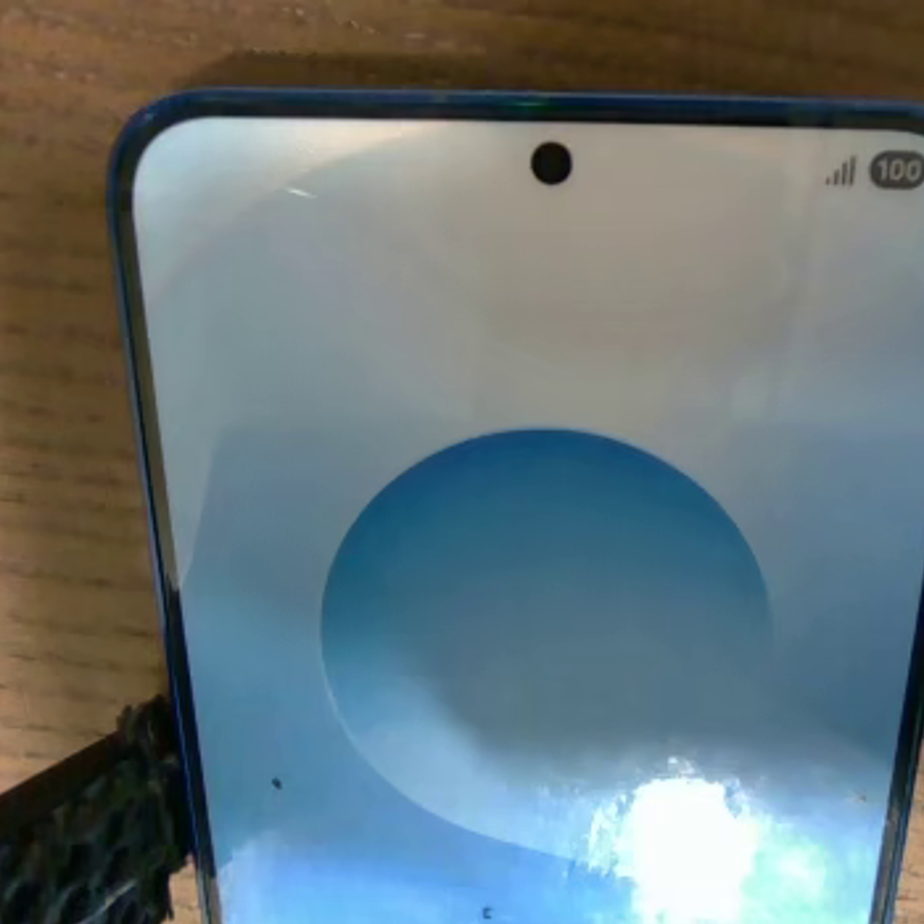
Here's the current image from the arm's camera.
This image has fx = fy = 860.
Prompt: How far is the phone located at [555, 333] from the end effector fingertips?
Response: Around 5.1 cm, I'd say.

